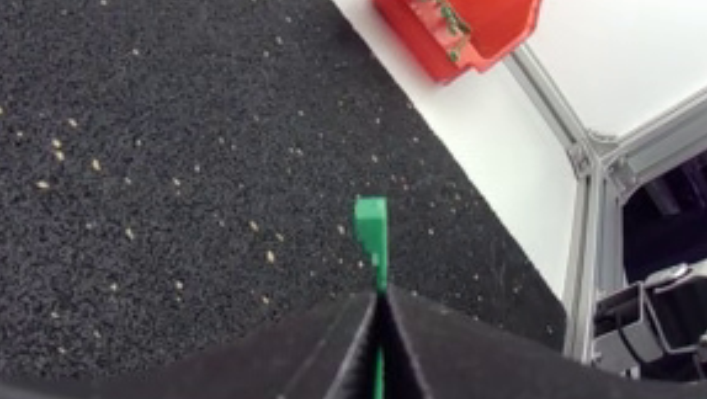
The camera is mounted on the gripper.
Input: From point [641, 203], how far is point [294, 269]? Report lengths in cm. Reply in plain English.
Output: The Euclidean distance from point [641, 203] to point [294, 269] measures 115.9 cm.
Input: From point [48, 136], how far is point [134, 355]? Report lengths in cm. Reply in plain English.
Output: The Euclidean distance from point [48, 136] to point [134, 355] measures 11.2 cm.
Input: From point [181, 341], how far is point [557, 232]? Report lengths in cm. Reply in plain English.
Output: The Euclidean distance from point [181, 341] to point [557, 232] measures 53.3 cm.
Input: Say the depth of point [48, 136]. Report lengths in cm. Reply in plain English.
Output: Relative to the camera, point [48, 136] sits at a depth of 24.2 cm.
Input: Point [134, 355] is how far from the camera? Report lengths in cm. Reply in plain English.
Output: The camera sees point [134, 355] at a depth of 23.2 cm.
